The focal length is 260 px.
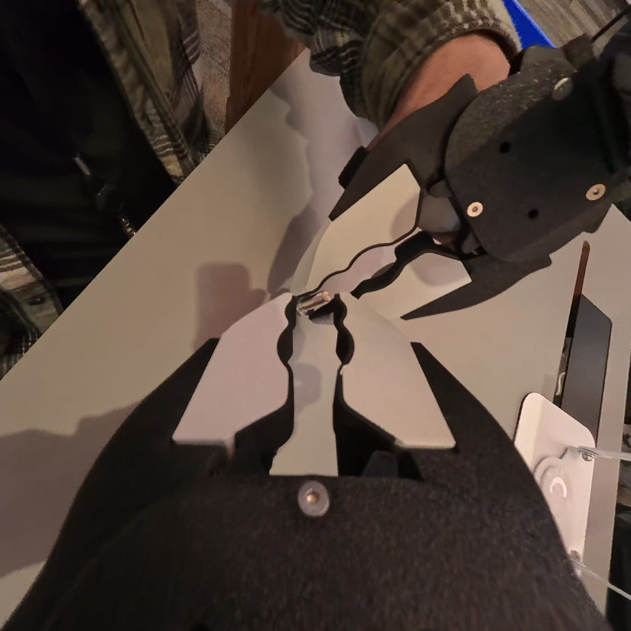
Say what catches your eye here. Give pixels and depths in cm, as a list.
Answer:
- pale table (153,307): 24.2 cm
- white stand (553,461): 37.0 cm
- short silver bolt (314,301): 15.8 cm
- dark slab (587,358): 44.7 cm

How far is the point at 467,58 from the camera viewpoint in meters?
0.13

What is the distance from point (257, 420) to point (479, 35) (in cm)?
20.6

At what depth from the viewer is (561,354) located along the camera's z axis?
1.404 ft

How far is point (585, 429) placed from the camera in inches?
16.13

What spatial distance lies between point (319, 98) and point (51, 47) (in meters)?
0.28

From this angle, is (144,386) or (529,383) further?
(529,383)

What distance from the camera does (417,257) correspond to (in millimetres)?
133

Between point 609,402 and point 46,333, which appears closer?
point 46,333

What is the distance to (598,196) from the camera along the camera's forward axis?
0.344 ft

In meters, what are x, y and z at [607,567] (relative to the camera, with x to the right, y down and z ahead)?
(0.422, 0.363, 0.382)

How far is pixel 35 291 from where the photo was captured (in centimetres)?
22.1

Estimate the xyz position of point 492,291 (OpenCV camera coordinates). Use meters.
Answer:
(0.090, -0.012, 0.134)

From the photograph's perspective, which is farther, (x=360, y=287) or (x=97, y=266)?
(x=97, y=266)

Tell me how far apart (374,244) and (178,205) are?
0.23 meters

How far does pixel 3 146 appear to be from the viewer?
163 mm

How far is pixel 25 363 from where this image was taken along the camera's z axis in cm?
20.6

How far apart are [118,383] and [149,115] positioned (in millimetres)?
235
